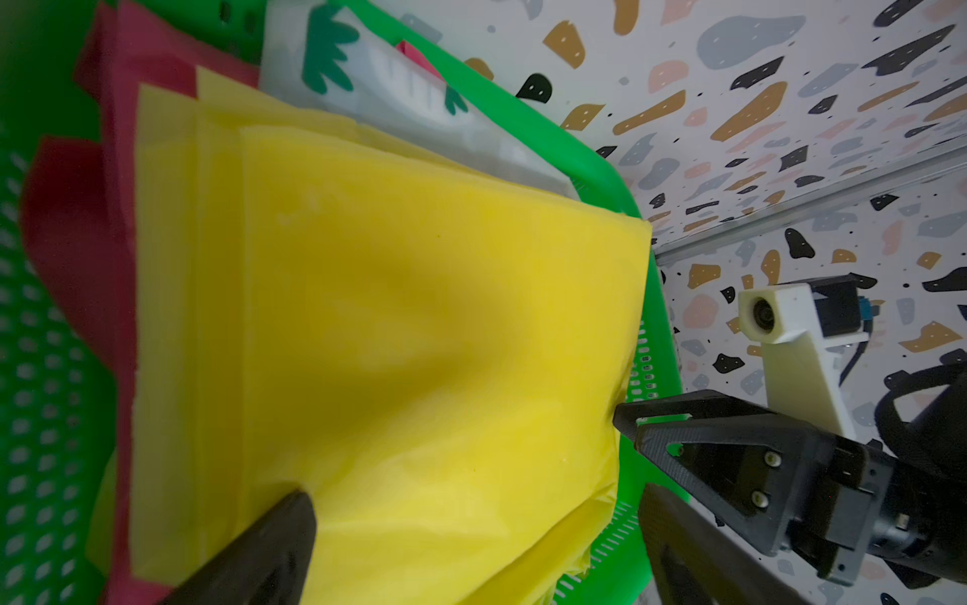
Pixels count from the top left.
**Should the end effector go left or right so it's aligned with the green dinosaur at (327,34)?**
left

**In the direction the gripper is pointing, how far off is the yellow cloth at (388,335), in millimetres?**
31

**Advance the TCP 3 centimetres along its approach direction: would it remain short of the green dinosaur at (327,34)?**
yes

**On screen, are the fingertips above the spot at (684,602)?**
yes

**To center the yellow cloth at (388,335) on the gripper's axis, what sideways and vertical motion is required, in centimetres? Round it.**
3 left, 3 up

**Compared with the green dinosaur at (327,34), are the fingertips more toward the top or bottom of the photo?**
bottom

